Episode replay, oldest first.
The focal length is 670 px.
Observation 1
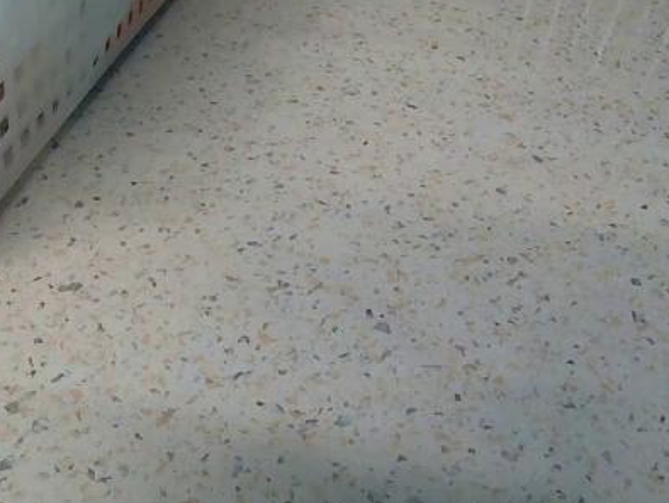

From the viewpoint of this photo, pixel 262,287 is 21.7 centimeters away.
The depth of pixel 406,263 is 22.6 centimeters.
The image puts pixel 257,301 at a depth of 21.3 centimeters.
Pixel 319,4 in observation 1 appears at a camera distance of 34.2 centimeters.
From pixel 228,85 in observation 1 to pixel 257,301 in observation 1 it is 12.0 centimeters.
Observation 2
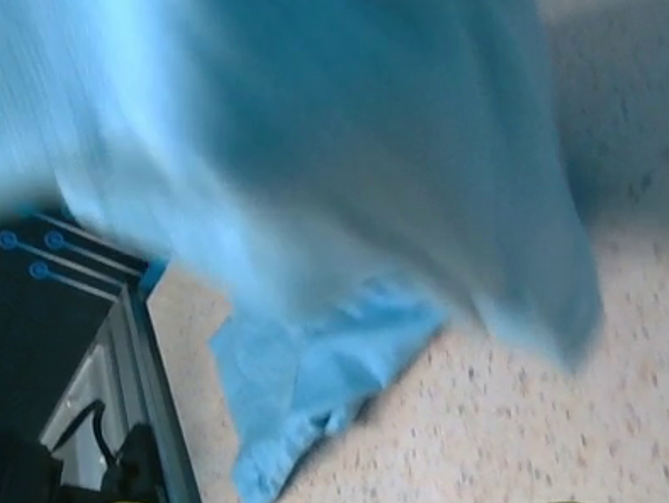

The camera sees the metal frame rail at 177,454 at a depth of 46.2 centimeters.
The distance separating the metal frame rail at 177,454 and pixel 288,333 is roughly 14.0 centimeters.
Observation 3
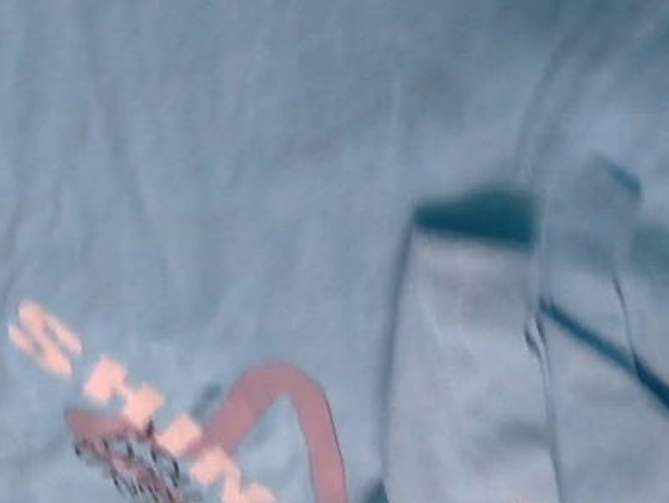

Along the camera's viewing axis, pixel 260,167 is 16.0 centimeters out.
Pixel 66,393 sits 26.1 centimeters from the camera.
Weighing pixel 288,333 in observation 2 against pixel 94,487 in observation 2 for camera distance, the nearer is pixel 288,333 in observation 2.
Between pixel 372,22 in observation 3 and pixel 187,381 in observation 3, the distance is 13.9 centimeters.
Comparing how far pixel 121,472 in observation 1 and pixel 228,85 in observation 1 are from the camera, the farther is pixel 228,85 in observation 1.
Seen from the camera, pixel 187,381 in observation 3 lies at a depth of 22.2 centimeters.
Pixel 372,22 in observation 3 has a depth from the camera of 13.0 centimeters.
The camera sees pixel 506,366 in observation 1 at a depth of 20.0 centimeters.
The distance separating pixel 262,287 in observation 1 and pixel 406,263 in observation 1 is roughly 5.0 centimeters.
